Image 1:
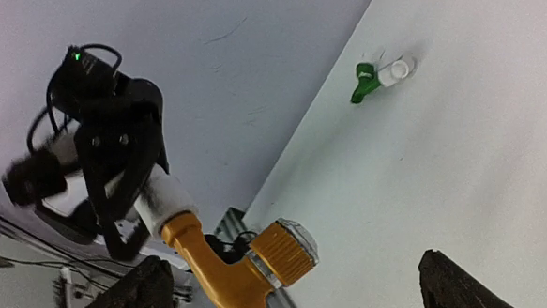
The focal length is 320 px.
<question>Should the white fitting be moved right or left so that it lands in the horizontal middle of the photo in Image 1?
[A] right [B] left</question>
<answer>A</answer>
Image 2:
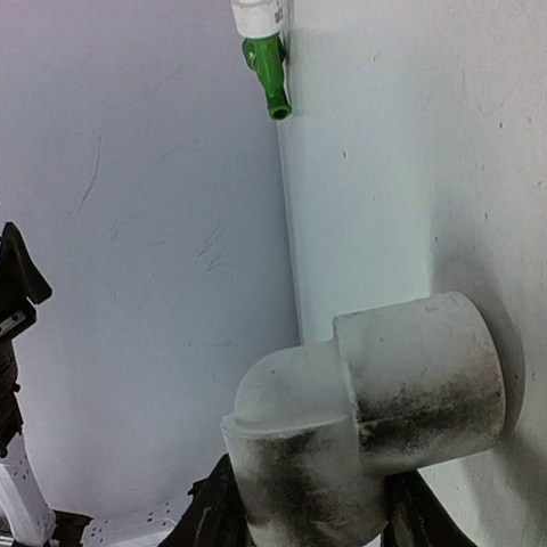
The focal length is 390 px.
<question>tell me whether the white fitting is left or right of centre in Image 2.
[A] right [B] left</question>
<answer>A</answer>
